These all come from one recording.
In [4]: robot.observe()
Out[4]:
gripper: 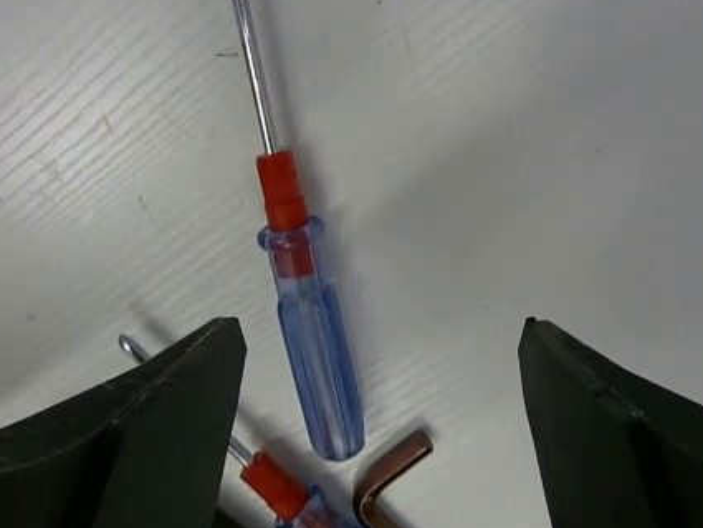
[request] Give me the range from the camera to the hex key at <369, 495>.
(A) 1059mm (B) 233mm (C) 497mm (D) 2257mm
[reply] (B)
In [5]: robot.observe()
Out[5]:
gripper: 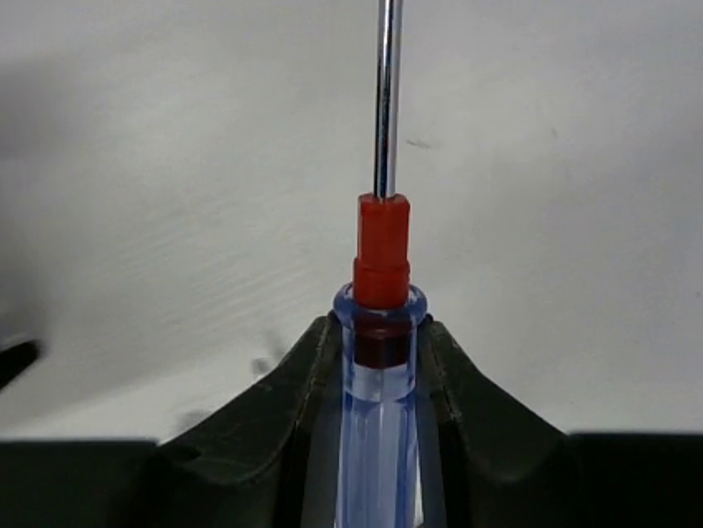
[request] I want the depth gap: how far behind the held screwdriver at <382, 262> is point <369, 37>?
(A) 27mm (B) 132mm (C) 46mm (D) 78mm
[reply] (D)
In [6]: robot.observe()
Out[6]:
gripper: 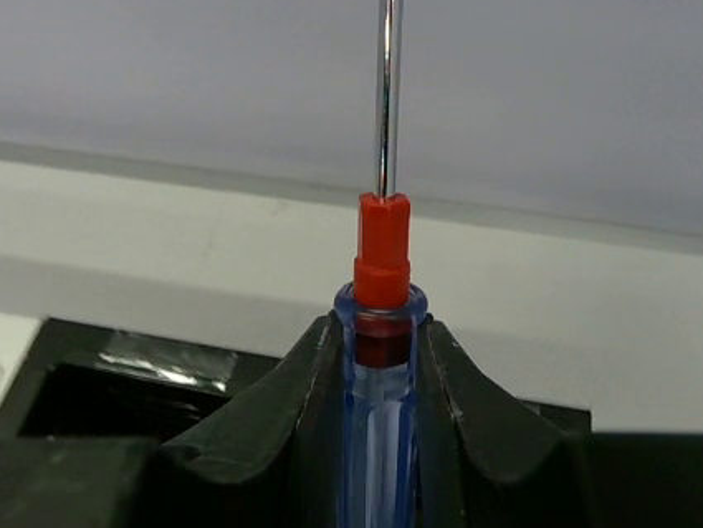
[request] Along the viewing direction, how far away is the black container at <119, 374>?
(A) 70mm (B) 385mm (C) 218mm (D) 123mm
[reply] (C)
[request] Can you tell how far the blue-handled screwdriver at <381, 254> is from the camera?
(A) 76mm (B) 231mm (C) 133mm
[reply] (C)
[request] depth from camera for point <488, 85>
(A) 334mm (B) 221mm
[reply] (A)
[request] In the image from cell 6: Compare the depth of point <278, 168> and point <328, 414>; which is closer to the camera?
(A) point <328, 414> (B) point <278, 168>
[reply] (A)
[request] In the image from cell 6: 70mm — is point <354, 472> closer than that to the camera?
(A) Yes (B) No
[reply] (B)
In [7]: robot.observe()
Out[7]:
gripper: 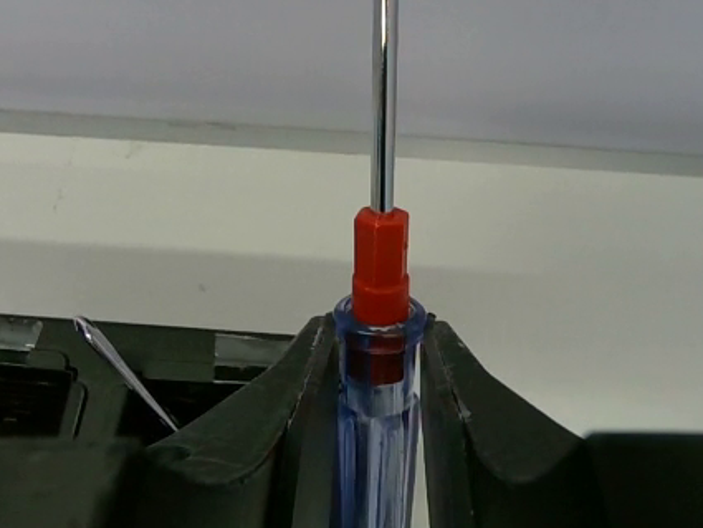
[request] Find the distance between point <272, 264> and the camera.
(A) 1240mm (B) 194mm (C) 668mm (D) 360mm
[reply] (D)
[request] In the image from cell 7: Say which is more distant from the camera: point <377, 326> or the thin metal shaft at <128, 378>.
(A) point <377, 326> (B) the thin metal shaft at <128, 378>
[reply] (B)
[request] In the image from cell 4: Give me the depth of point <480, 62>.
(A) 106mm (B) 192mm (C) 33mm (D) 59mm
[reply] (B)
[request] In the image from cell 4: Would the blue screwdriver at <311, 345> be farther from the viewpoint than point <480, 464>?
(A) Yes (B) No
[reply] (B)
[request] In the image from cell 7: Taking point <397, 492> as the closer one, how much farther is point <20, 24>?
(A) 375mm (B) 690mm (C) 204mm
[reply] (C)
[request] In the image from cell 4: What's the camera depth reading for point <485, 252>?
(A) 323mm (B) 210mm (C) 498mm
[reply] (B)
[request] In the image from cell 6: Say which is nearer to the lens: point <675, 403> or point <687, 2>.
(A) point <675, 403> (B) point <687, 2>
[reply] (B)
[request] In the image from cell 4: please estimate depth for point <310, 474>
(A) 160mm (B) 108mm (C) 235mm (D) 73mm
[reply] (C)
